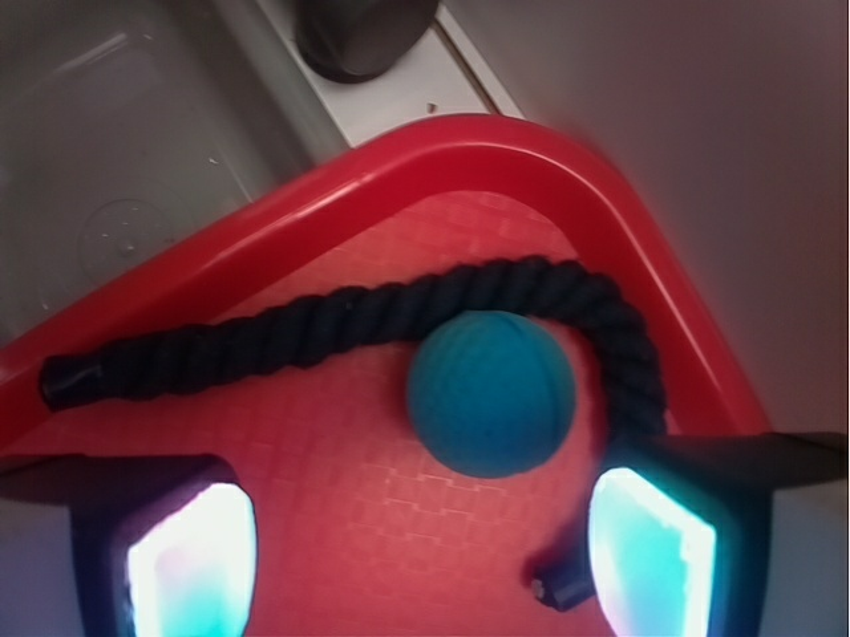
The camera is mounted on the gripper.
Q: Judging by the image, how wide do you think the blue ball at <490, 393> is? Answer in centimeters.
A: It's about 4.0 cm across.
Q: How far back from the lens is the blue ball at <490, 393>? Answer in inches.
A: Roughly 4.0 in.
